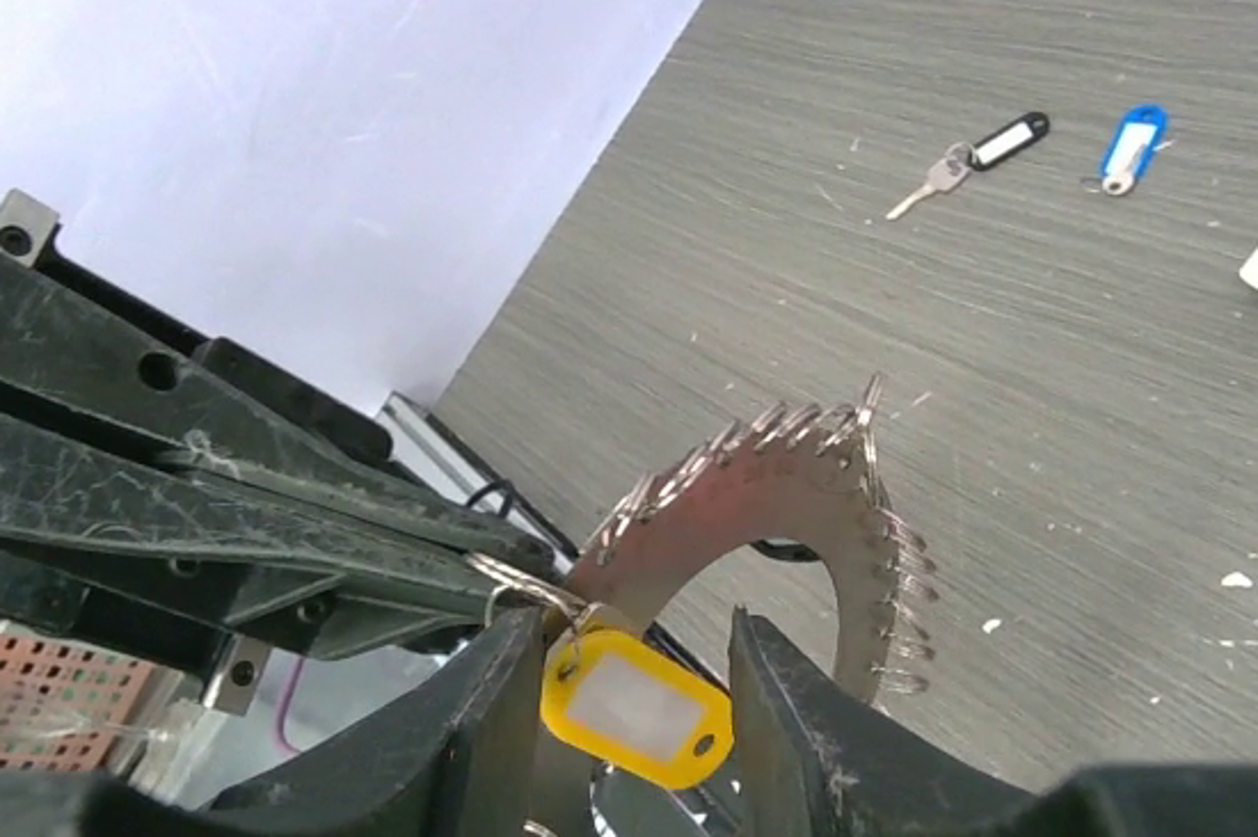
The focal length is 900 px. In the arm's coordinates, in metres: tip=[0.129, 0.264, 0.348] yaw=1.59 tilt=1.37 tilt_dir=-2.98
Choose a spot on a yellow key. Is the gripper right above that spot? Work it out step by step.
Yellow key: at (637, 716)
Spot straight below the gripper: (1087, 831)
Error right in the picture: about -0.019 m
Error up in the picture: about -0.006 m (measured parallel to the ground, though from here the point appears above the landing spot)
Picture right, in the arm's axes = (cos(yaw), sin(yaw)) = (cos(1.59), sin(1.59)) = (-0.019, 1.000)
Picture up, in the arm's axes = (-sin(yaw), cos(yaw)) = (-1.000, -0.019)
Move = error right * picture right + error up * picture up = -0.019 * (-0.019, 1.000) + (-0.006) * (-1.000, -0.019) = (0.006, -0.019) m
Goal = tip + move = (0.129, 0.264) + (0.006, -0.019) = (0.135, 0.245) m
Distance to move = sqrt(0.006^2 + (-0.019)^2) = 0.01992 m
Lined up (within 0.02 m)? 0.01992 < 0.02, so yes
